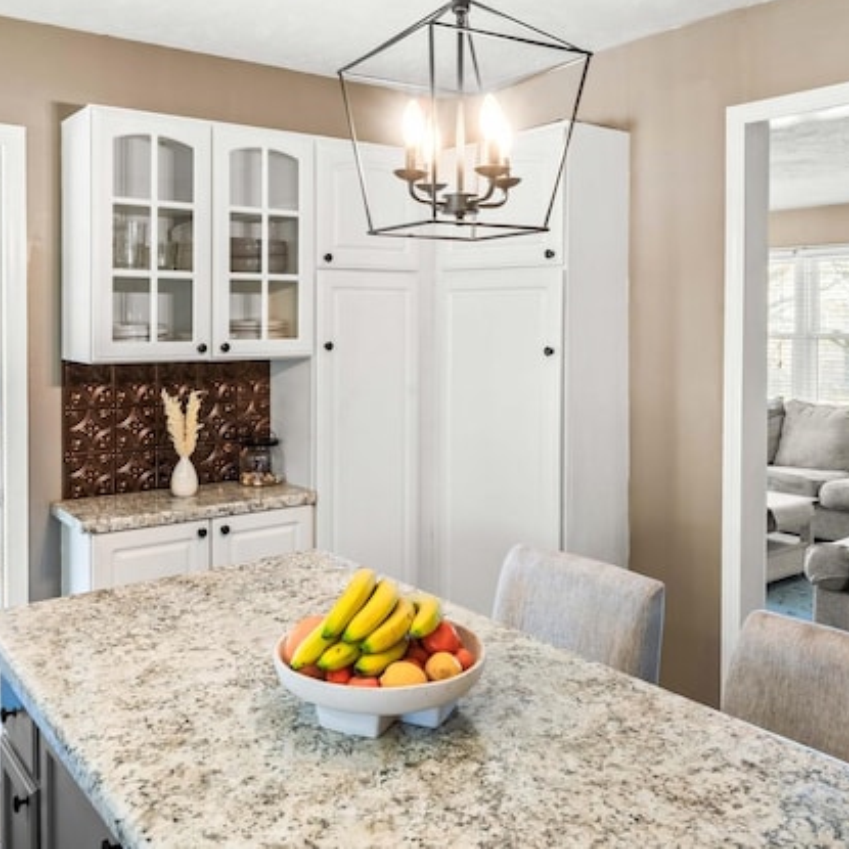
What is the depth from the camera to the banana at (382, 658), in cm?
142.1
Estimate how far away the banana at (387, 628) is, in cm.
142.8
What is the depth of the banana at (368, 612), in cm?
142.4
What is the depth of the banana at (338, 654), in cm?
142.0
